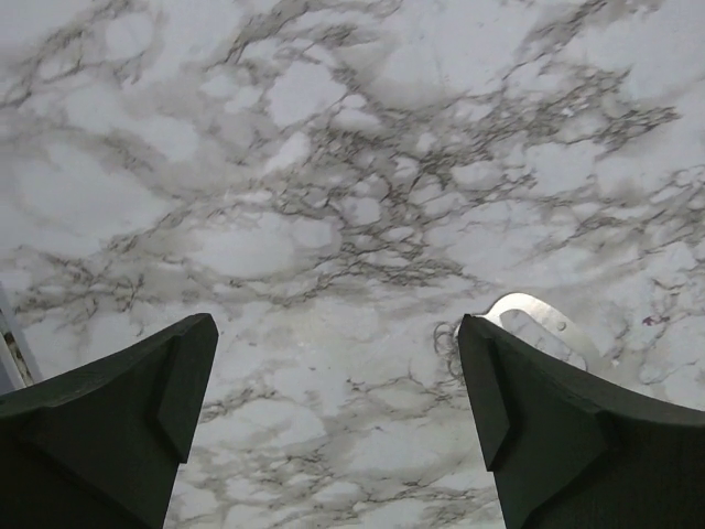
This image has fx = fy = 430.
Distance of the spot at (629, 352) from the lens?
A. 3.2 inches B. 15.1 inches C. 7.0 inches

B. 15.1 inches

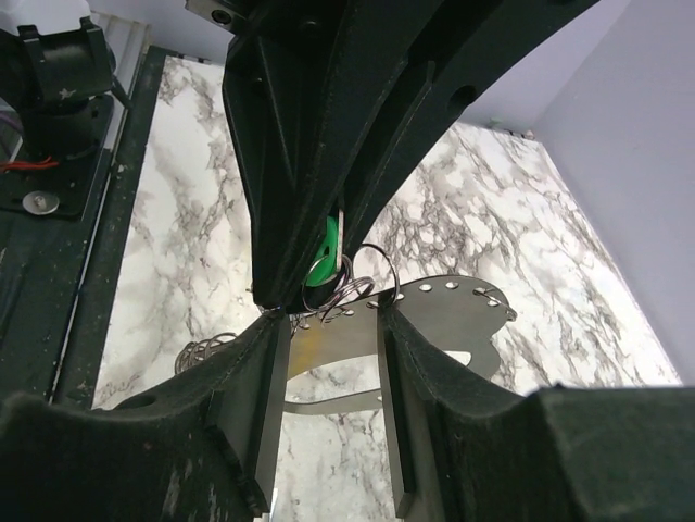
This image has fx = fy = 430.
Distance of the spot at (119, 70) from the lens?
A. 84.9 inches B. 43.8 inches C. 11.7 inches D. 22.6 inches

D. 22.6 inches

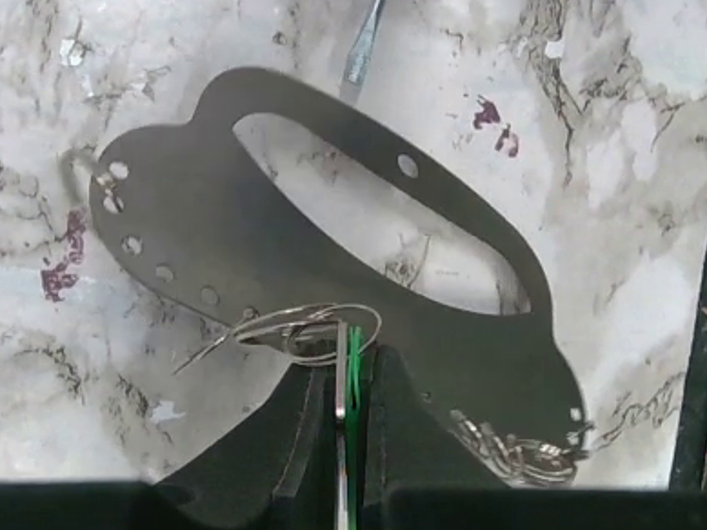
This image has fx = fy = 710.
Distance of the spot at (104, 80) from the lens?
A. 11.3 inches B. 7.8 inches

B. 7.8 inches

